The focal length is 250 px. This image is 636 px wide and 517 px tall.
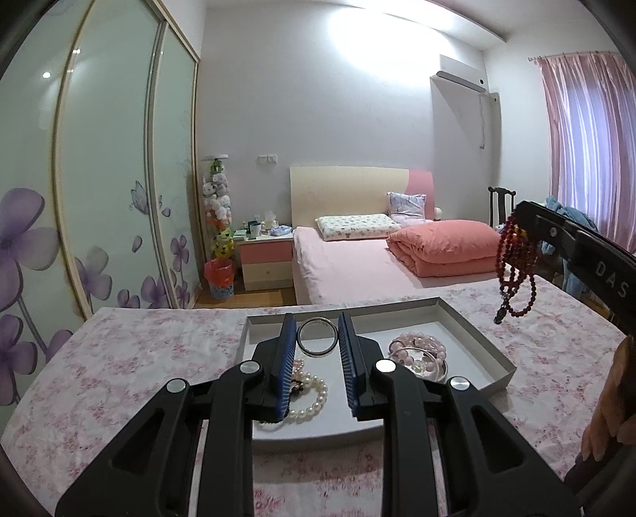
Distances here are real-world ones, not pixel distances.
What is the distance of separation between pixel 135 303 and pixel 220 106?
1837 millimetres

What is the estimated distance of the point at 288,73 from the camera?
6.007 feet

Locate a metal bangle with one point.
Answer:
[318,338]

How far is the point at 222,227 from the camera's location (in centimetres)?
202.9

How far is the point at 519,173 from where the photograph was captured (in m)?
2.05

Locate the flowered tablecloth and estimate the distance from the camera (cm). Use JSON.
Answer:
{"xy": [119, 358], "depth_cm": 26.8}

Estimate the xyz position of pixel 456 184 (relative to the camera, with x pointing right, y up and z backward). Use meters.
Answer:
(1.616, 0.861, -2.440)

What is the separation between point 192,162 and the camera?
1898 millimetres

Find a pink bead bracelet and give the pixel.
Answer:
(417, 350)

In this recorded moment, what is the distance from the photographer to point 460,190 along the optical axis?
2468 mm

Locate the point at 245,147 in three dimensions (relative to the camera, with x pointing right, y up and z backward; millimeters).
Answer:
(-650, 1013, -2008)

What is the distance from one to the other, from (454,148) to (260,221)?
2.32 m

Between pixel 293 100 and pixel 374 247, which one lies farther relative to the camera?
pixel 293 100

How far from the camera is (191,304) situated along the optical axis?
179.2 cm

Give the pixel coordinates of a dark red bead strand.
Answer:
(514, 266)

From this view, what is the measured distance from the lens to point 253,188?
2140mm

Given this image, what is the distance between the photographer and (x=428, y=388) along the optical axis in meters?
0.07

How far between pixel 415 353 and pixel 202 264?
7.236ft

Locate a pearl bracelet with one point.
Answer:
(308,391)

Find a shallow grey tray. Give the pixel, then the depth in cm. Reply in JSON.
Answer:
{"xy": [483, 342], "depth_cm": 27.5}

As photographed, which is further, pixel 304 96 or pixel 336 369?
pixel 304 96

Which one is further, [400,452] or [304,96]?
[304,96]

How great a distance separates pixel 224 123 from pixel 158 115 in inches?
32.85
